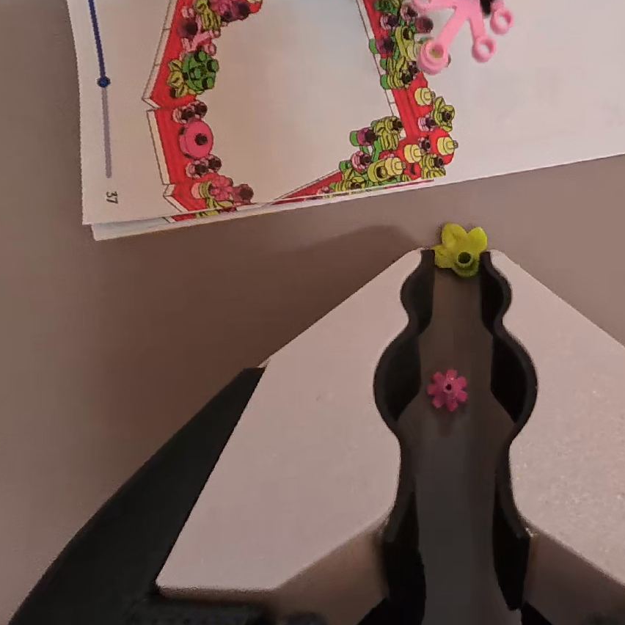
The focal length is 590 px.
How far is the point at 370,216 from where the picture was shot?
0.159m

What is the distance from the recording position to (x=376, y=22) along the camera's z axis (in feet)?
0.561

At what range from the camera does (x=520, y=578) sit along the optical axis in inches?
2.85

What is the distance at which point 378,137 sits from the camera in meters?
0.163

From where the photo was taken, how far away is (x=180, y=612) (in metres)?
0.068

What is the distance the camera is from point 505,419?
13.9 cm

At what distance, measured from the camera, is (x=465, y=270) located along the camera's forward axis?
0.485 ft

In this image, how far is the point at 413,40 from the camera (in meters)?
0.168
